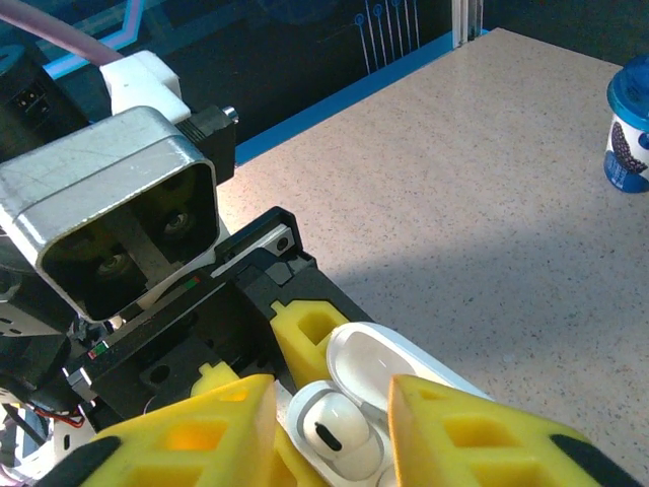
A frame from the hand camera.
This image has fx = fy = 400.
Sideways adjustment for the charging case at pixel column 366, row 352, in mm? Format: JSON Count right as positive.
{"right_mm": 10}
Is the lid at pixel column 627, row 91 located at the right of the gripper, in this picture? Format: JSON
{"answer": true}
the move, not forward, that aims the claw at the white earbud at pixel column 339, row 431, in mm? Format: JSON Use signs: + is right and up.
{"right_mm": 2, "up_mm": -15}
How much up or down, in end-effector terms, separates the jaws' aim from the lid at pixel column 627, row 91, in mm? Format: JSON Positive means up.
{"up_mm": 40}
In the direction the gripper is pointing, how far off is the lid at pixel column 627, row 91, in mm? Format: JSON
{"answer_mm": 325}
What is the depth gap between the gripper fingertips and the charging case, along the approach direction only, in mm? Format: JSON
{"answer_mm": 17}
